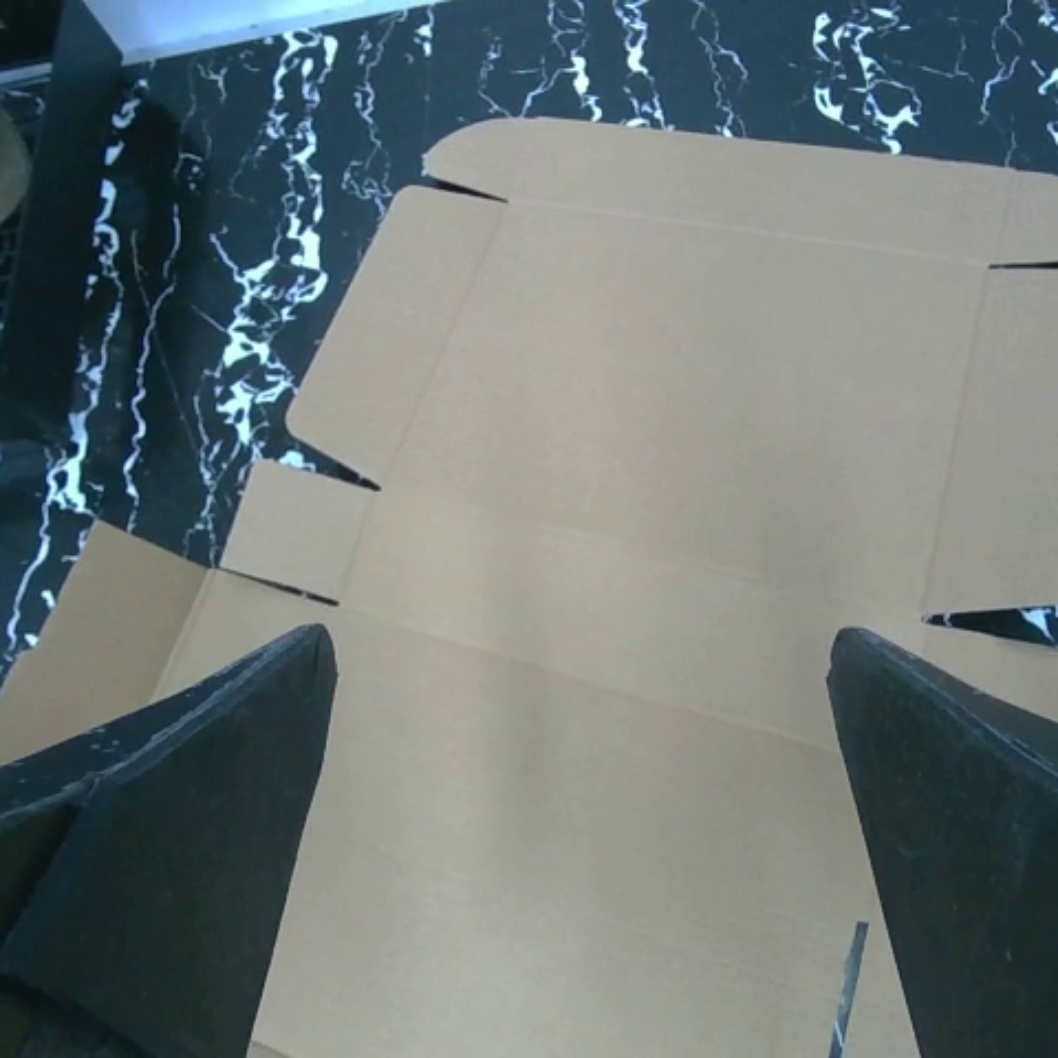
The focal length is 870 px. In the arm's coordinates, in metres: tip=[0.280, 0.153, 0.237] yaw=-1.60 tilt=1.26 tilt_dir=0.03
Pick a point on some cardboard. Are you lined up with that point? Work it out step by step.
Cardboard: pixel (695, 406)
Going straight down, the gripper lands at: (702, 787)
Error right in the picture: about 0.008 m
Error up in the picture: about 0.174 m
Picture right, in the arm's axes = (cos(yaw), sin(yaw)) = (cos(-1.60), sin(-1.60)) = (-0.029, -1.000)
Picture up, in the arm's axes = (-sin(yaw), cos(yaw)) = (1.000, -0.029)
Move = error right * picture right + error up * picture up = 0.008 * (-0.029, -1.000) + 0.174 * (1.000, -0.029) = (0.174, -0.013) m
Target = tip + move = (0.280, 0.153) + (0.174, -0.013) = (0.454, 0.140) m
Distance to move = sqrt(0.174^2 + (-0.013)^2) = 0.174 m
Lined up (within 0.02 m)? 0.174 >= 0.02, so no
